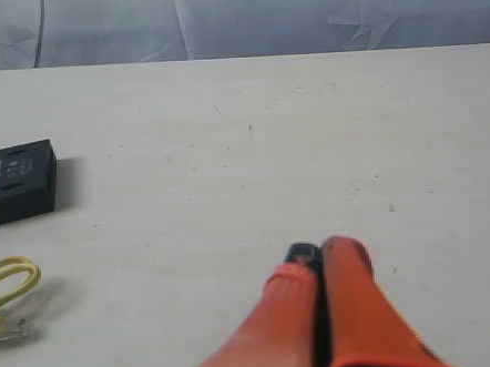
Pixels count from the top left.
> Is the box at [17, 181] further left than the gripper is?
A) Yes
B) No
A)
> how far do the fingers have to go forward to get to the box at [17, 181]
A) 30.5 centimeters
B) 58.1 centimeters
A)
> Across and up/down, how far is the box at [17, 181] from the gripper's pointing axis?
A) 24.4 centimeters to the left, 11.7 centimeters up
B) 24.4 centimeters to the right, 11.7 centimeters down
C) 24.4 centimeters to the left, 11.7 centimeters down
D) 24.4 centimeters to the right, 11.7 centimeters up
C)
